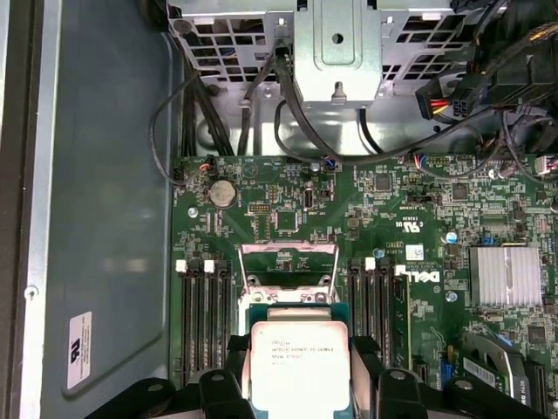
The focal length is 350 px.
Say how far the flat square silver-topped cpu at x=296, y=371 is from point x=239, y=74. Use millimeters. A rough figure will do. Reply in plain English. It comes to 217 millimeters.
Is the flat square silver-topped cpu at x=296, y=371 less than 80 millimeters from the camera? no
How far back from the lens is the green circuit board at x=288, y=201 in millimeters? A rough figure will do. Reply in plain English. About 266 millimeters from the camera.
